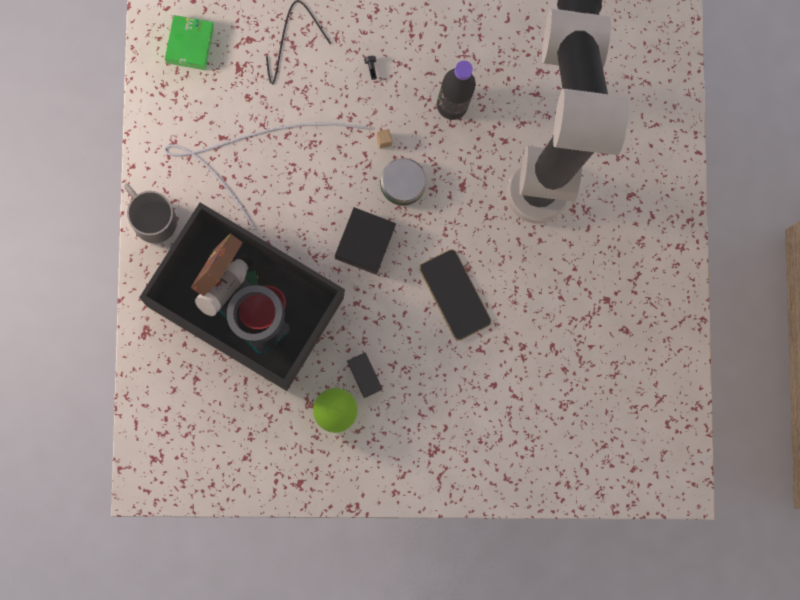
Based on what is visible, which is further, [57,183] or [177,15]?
[57,183]

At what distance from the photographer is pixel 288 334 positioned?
108.42 inches

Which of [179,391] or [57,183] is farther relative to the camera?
[57,183]

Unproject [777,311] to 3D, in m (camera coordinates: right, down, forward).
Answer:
(0.880, 0.027, 3.510)

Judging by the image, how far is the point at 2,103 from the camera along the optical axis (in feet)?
11.416

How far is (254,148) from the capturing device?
9.193ft

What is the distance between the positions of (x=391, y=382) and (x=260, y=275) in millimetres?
311

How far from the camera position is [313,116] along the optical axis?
110.89 inches

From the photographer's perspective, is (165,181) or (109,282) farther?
(109,282)

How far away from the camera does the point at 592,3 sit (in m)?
2.447

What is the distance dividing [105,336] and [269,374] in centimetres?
90.8

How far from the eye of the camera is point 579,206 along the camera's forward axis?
282.0 cm

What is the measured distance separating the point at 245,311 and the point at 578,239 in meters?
0.635

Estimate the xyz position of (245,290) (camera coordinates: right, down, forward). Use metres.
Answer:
(-0.272, -0.017, 2.652)

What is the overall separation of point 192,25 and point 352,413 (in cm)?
78.2

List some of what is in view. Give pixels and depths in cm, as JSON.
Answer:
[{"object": "block", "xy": [364, 375], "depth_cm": 273.4}]

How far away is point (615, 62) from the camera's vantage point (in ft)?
9.393

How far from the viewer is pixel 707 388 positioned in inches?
109.65
